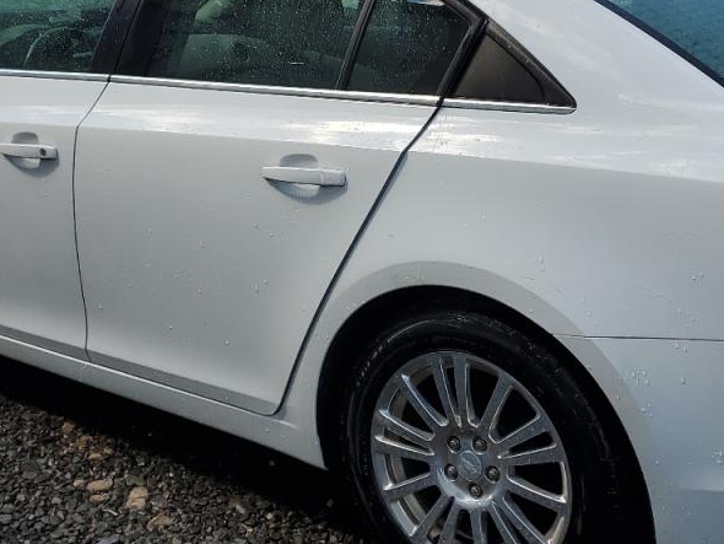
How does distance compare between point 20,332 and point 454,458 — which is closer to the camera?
point 454,458

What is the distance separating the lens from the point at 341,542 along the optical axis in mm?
3284

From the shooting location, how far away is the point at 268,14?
10.4ft

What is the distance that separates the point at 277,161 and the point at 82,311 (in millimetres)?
872

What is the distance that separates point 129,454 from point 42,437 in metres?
0.30

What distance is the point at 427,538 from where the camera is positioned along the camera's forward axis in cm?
292

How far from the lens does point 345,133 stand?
2.88 metres

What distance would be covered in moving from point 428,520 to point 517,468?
0.94 ft

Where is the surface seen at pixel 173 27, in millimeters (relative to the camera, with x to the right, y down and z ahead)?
(-507, -658, 3333)

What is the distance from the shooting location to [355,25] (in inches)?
118

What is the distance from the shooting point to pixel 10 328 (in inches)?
146

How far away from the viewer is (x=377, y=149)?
9.23 feet

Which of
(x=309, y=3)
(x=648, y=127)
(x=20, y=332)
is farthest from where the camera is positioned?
(x=20, y=332)

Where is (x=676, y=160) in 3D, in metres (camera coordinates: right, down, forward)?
(0.62, -0.22, 2.44)

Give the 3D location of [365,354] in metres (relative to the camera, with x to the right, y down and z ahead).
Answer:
(0.01, 0.19, 2.90)

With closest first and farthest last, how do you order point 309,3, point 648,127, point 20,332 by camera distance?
point 648,127 < point 309,3 < point 20,332

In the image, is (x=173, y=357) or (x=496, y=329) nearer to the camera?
(x=496, y=329)

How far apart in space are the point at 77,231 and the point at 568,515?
5.10 ft

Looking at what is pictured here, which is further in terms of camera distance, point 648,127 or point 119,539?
point 119,539

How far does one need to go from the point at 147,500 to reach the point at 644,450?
5.09ft

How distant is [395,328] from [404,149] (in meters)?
0.40

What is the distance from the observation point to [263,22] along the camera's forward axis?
10.4ft

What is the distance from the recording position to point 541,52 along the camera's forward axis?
2692 millimetres
